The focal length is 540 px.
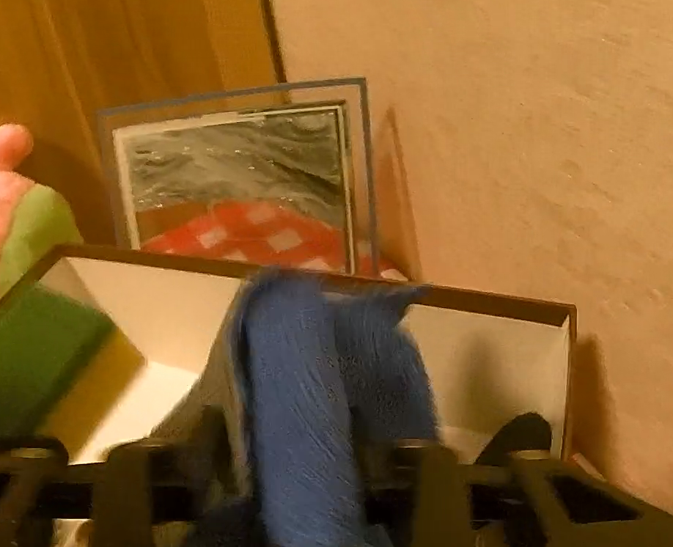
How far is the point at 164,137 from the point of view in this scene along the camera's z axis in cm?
39.4

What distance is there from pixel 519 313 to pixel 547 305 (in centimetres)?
1.5

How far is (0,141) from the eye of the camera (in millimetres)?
406

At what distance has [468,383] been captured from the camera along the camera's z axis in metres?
0.296

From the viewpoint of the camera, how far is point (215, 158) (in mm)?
393

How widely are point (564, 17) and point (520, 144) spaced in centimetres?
8.1

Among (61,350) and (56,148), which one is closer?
(61,350)

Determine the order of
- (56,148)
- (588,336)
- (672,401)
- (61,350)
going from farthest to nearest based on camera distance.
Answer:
(56,148)
(61,350)
(588,336)
(672,401)

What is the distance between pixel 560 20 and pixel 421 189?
19.4 centimetres

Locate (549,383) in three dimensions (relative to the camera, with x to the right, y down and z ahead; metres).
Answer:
(0.107, 0.053, 0.256)

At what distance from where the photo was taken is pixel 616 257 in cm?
24.2

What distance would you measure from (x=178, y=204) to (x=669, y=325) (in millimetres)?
348

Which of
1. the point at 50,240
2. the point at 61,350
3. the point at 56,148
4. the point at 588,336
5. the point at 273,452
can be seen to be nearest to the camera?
the point at 273,452

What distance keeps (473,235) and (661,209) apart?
16.1 cm

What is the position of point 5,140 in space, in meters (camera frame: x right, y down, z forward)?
(-0.286, -0.120, 0.407)

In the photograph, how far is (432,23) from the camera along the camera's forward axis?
0.300 m

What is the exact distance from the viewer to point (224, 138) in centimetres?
38.6

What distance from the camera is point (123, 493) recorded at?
72 millimetres

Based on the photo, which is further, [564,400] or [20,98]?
[20,98]

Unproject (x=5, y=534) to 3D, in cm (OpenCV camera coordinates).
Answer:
(-4.2, 3.4, 5.6)

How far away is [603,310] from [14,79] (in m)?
0.489

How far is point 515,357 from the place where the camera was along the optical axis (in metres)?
0.270

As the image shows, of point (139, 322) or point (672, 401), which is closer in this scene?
point (672, 401)
